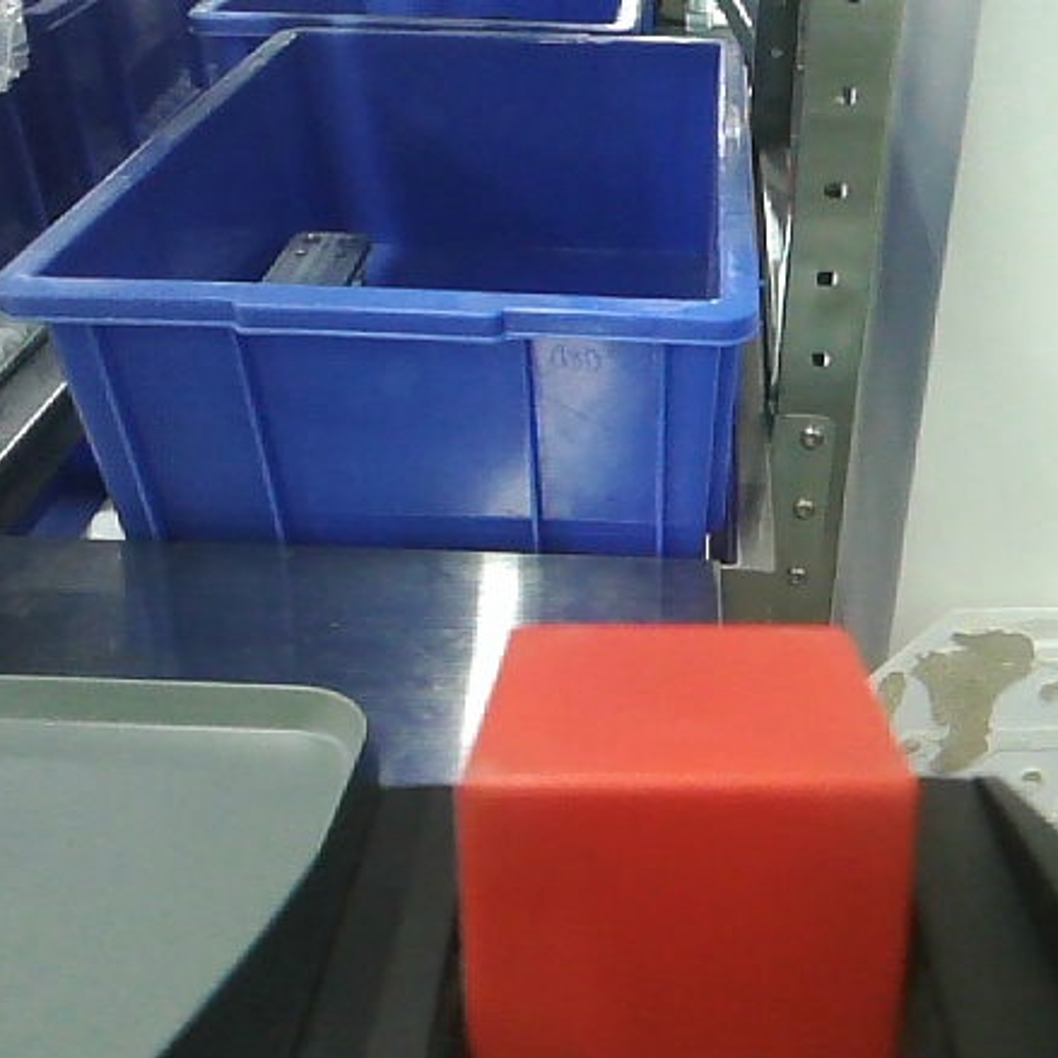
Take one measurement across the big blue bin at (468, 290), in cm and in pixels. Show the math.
Real size ≈ 34.5 cm
Edges: (1, 274), (757, 300)
Size in the image = √((757 - 1)² + (300 - 274)²) = 756 px
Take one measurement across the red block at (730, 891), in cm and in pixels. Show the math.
Real size ≈ 3.3 cm
Edges: (463, 891), (909, 891)
Size in the image = 909 - 463 = 446 px
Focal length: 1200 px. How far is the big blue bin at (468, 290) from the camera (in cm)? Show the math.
Distance from the camera = focal length · real size / size in the image = 1200 · 34.5 / 756 = 54.8 cm
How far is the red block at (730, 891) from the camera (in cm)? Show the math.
Distance from the camera = focal length · real size / size in the image = 1200 · 3.3 / 446 = 8.9 cm
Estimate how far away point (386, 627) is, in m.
0.548
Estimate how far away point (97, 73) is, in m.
1.043
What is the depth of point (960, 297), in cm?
75.4
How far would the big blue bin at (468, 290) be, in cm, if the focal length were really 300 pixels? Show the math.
Distance from the camera = focal length · real size / size in the image = 300 · 34.5 / 756 = 13.7 cm
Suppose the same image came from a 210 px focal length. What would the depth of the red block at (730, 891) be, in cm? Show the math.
Distance from the camera = focal length · real size / size in the image = 210 · 3.3 / 446 = 1.6 cm
